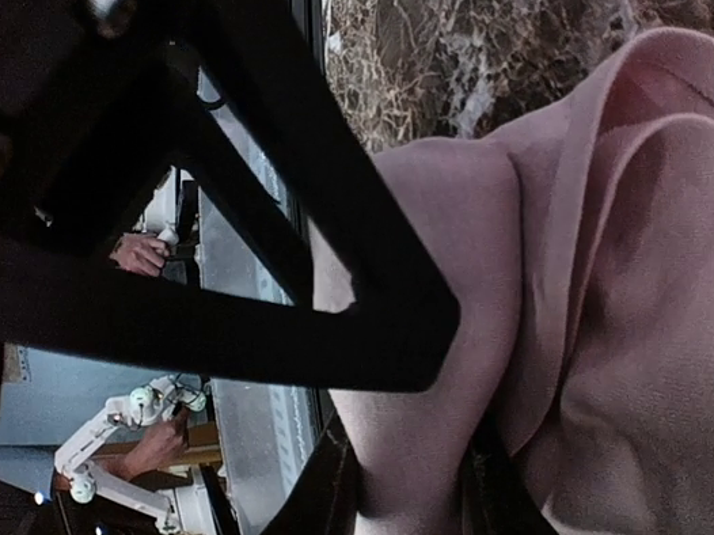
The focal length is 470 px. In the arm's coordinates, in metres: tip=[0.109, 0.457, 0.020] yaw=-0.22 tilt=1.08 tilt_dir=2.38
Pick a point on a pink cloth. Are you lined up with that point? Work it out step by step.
Pink cloth: pixel (641, 245)
Spot straight below the gripper: (461, 430)
Error right in the image ≈ 0.046 m
Error up in the image ≈ 0.045 m
Image right, in the arm's axes = (cos(yaw), sin(yaw)) = (cos(-0.22), sin(-0.22)) = (0.976, -0.218)
Image up, in the arm's axes = (-sin(yaw), cos(yaw)) = (0.218, 0.976)
Move = error right × image right + error up × image up = 0.046 × (0.976, -0.218) + 0.045 × (0.218, 0.976) = (0.055, 0.034) m
Goal = tip + move = (0.109, 0.457) + (0.055, 0.034) = (0.164, 0.491) m
Distance to move = √(0.055² + 0.034²) = 0.065 m
Lined up (within 0.02 m)? 0.065 ≥ 0.02, so no
